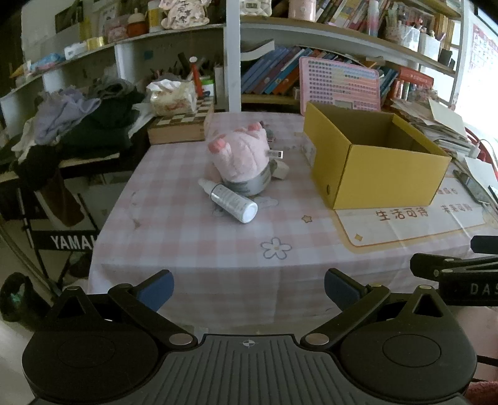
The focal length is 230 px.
Q1. What is the direct line distance between the pink paw plush @ (237, 152) and the yellow cardboard box @ (372, 160)? Give it in mm. A rough figure will do. Reply in plain English.
A1. A string stretched from the pink paw plush @ (237, 152) to the yellow cardboard box @ (372, 160) would measure 199 millimeters.

Q2. What would you say the width of the pink paw plush is? Give it in mm. A rough figure will do. Reply in plain English.
A2. The breadth of the pink paw plush is about 68 millimeters.

Q3. Estimate how far from the lens the pink paw plush is. Give it in mm. A rough figure will do. Reply in plain English.
A3. Along the camera's viewing axis, the pink paw plush is 292 millimeters out.

Q4. Give the depth of the yellow cardboard box relative to the camera. Give it in mm. A rough figure will do. Reply in plain English.
A4. The scene depth at the yellow cardboard box is 307 millimeters.

